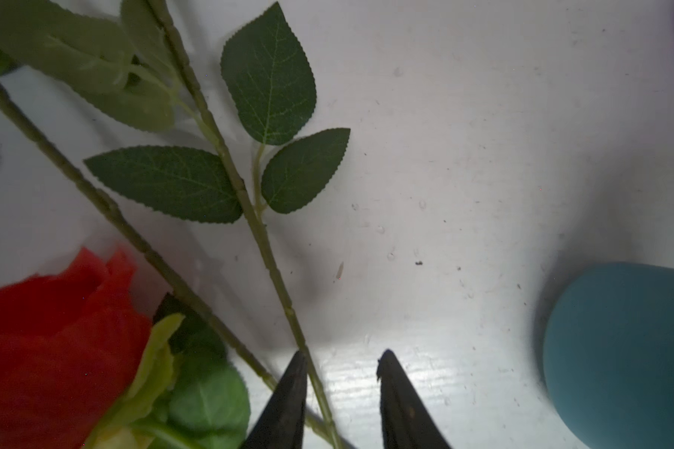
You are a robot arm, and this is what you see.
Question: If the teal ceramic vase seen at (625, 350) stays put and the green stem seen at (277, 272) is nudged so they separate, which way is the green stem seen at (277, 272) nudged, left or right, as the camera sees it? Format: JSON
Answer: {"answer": "left"}

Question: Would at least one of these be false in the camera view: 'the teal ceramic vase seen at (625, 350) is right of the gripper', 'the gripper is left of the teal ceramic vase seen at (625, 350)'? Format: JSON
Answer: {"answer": "no"}

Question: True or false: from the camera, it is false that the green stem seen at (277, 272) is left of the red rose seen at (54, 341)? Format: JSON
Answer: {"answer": "true"}

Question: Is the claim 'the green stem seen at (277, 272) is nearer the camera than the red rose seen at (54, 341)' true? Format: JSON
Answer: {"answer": "no"}

